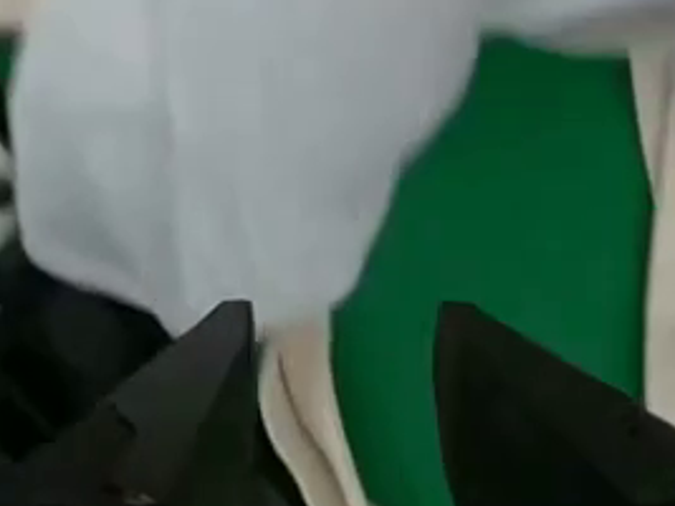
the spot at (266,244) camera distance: 22 cm
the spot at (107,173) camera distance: 21 cm
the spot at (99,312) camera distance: 21 cm
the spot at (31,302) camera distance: 21 cm
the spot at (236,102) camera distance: 20 cm
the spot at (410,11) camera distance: 19 cm
